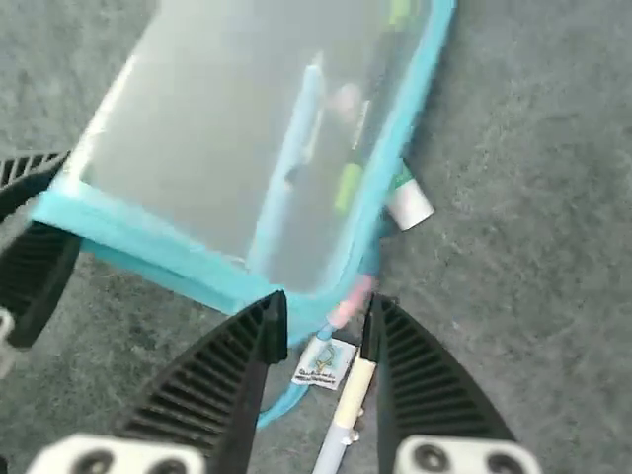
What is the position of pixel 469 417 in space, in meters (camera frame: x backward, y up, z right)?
(-0.085, -0.034, 0.027)

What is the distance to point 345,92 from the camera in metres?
0.236

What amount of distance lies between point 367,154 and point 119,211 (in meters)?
0.123

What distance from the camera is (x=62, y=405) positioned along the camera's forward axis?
0.244 metres

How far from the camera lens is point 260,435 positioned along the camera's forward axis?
248mm

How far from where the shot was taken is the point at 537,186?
9.88 inches

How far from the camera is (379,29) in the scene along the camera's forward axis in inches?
9.58

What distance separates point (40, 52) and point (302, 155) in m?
0.153

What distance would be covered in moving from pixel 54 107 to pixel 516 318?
0.915ft

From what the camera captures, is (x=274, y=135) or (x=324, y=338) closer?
(x=274, y=135)

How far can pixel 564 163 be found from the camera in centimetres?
25.1

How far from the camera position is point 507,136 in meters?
0.250

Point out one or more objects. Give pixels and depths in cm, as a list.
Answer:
- pen (342, 415): 24.0 cm

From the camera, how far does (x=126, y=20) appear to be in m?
0.239

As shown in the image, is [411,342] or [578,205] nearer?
[411,342]

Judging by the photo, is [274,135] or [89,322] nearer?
[274,135]

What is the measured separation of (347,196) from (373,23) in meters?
0.098

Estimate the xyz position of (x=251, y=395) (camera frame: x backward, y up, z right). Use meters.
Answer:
(-0.100, -0.036, -0.017)
